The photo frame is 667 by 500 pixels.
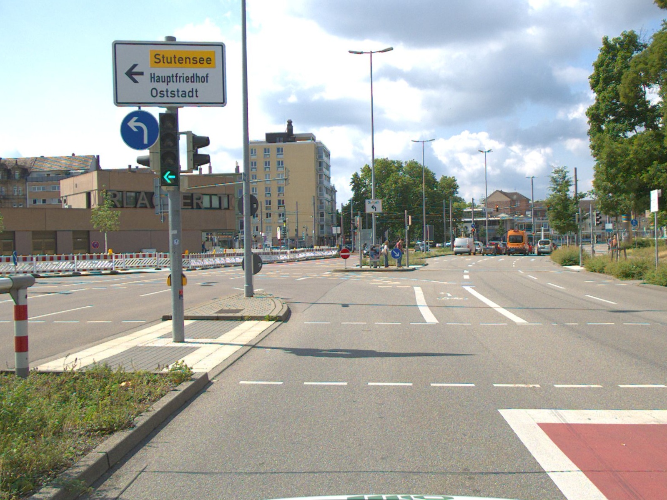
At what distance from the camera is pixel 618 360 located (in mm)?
8929

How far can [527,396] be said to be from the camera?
6.90 meters

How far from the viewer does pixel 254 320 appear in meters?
13.6

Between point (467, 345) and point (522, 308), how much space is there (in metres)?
6.31

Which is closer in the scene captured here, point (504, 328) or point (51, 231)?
point (504, 328)

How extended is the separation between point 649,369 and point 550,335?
322cm

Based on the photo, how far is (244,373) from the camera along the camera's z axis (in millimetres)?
8292

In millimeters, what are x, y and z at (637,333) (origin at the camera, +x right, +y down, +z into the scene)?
(5319, 1396, 11560)

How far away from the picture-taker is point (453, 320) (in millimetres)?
13902

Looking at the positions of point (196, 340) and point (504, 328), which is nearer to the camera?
point (196, 340)

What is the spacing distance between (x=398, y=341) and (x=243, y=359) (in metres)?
2.77

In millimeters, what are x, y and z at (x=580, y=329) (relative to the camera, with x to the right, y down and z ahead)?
(4566, 1400, 12235)

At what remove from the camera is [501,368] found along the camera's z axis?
8481 millimetres

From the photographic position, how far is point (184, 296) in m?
20.4

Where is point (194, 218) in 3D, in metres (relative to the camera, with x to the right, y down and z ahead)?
(-12.52, -2.69, 61.50)

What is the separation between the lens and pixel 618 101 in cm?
4698

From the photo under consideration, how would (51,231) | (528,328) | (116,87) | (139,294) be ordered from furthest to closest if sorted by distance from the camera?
(51,231)
(139,294)
(528,328)
(116,87)

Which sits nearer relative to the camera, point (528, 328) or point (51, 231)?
point (528, 328)

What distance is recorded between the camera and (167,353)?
10.3m

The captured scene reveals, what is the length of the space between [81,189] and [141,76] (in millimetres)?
51782

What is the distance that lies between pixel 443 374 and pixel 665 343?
4.39 metres

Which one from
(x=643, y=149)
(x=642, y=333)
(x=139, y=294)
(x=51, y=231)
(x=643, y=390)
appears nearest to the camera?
(x=643, y=390)

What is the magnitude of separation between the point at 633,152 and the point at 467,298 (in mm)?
30048
